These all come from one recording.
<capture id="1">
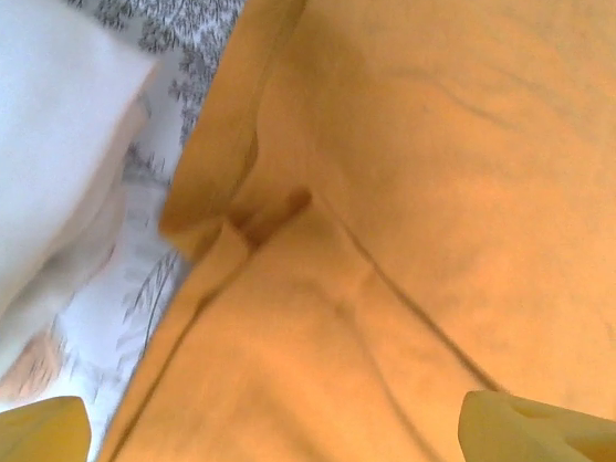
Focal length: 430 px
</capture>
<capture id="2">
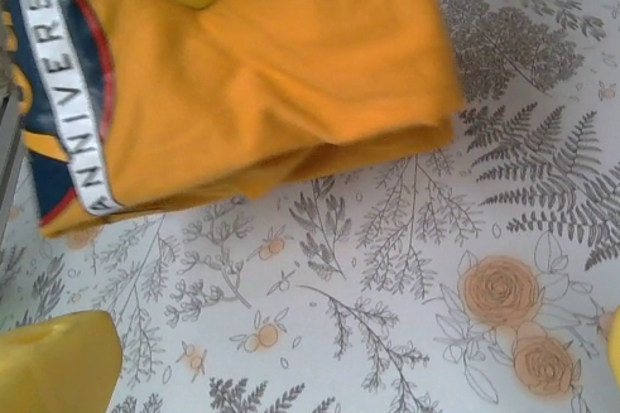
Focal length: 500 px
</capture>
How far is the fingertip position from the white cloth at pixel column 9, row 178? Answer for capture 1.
I'd put it at 0.076 meters.
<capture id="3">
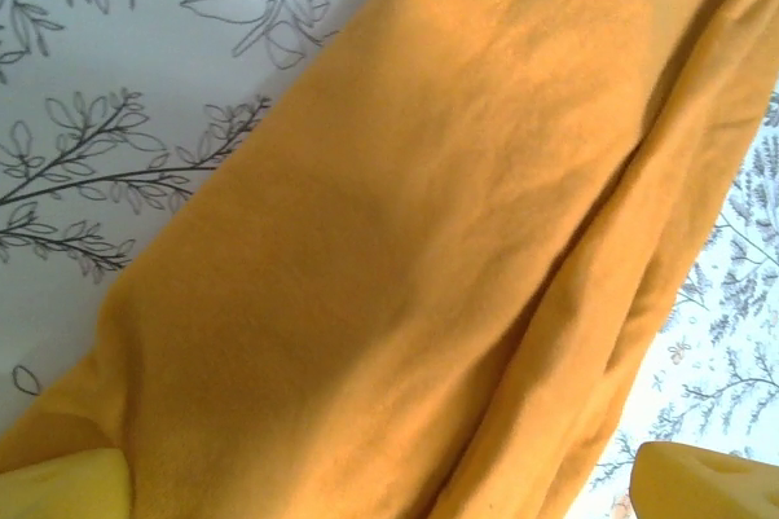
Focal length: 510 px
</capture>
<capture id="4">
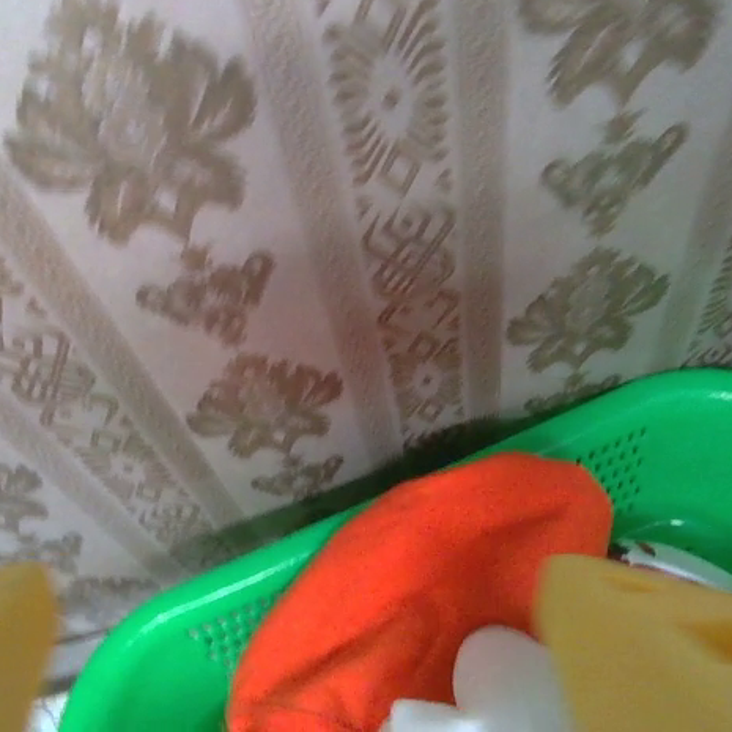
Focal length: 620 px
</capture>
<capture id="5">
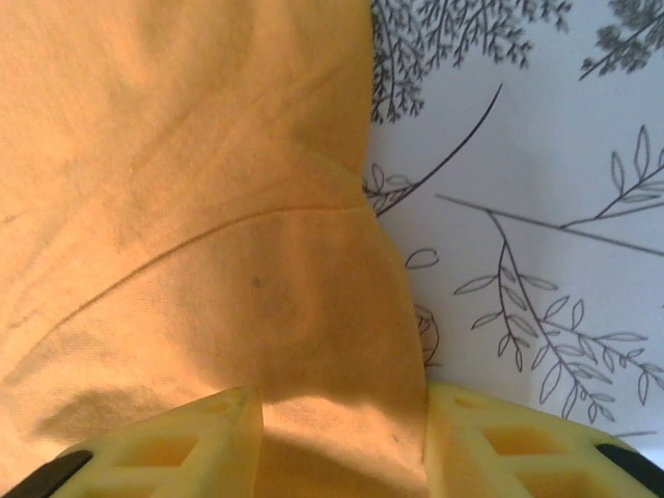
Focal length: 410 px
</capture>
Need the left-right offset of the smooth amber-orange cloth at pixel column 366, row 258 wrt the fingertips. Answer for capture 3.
It's 0.003 meters to the left.
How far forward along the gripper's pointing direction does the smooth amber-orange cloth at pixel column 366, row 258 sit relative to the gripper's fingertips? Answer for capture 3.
The smooth amber-orange cloth at pixel column 366, row 258 is 0.037 meters ahead.
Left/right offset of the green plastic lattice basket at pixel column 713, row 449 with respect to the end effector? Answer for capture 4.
It comes to 0.209 meters to the right.
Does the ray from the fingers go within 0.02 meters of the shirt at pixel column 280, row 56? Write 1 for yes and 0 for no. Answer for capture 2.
0
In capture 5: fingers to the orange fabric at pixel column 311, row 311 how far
0.023 meters from the fingertips.
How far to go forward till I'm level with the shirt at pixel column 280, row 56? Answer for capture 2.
Looks like 0.145 meters.
